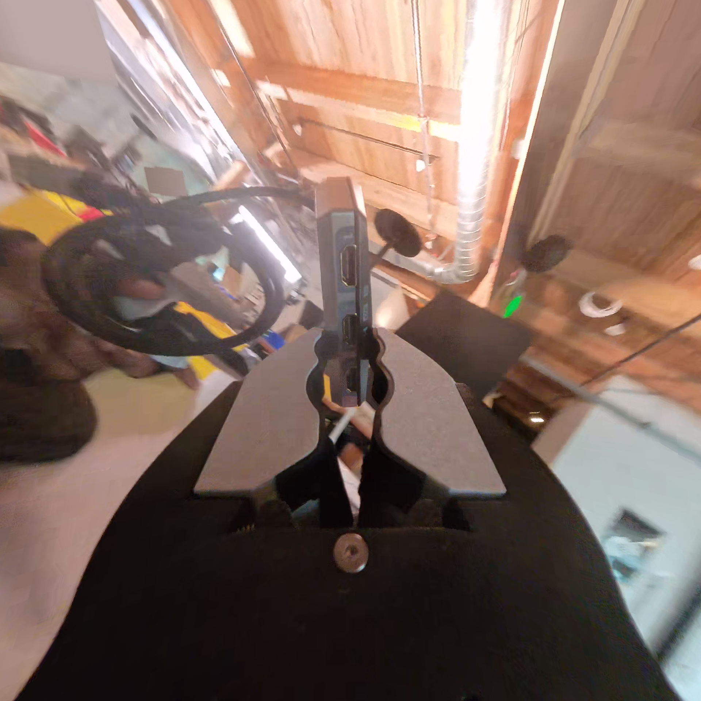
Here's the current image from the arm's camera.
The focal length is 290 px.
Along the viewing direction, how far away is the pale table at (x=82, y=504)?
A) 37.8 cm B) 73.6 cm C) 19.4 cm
C
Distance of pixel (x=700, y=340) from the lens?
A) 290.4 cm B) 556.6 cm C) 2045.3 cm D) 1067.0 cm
A
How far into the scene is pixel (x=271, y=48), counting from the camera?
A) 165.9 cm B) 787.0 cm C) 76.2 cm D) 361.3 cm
D
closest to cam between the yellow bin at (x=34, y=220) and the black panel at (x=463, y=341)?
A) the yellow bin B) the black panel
A
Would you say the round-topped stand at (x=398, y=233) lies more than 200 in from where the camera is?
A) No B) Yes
A
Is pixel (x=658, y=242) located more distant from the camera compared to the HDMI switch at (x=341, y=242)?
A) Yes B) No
A
